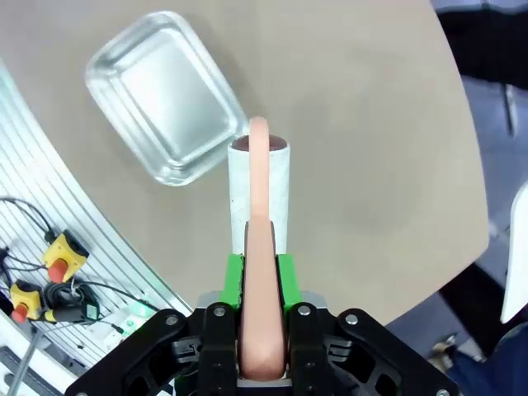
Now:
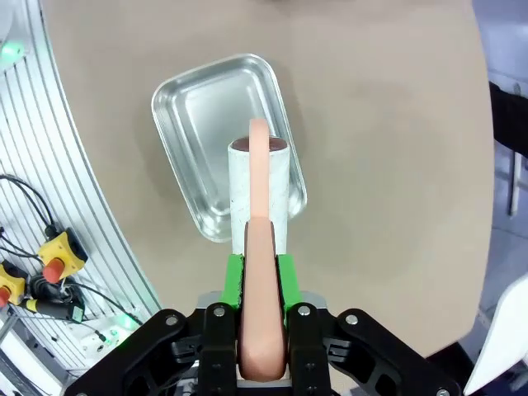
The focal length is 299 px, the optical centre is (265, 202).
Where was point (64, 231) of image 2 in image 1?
[62, 233]
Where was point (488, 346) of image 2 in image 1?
[514, 265]
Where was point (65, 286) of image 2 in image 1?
[75, 287]
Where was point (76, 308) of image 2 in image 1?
[89, 306]
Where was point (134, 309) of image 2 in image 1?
[144, 294]
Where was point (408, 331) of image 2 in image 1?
[416, 257]
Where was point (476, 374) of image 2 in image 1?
[509, 300]
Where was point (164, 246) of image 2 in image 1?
[140, 212]
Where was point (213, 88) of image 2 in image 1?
[146, 55]
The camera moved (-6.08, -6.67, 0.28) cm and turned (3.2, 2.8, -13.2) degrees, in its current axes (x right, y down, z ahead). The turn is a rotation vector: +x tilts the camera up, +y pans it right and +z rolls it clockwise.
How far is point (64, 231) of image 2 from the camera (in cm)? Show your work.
Same point in image 1: (62, 233)
Lens distortion: too large to triangulate
Depth by eye ≈ 49.8 cm
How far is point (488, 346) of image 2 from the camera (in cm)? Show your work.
Same point in image 1: (514, 265)
Lens distortion: too large to triangulate
Depth by eye ≈ 70.0 cm
